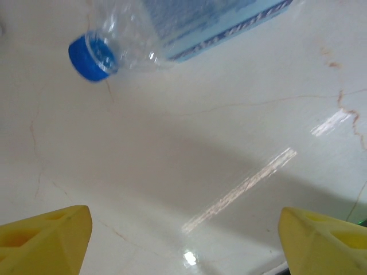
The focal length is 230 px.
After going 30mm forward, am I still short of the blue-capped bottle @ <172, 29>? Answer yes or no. Yes.
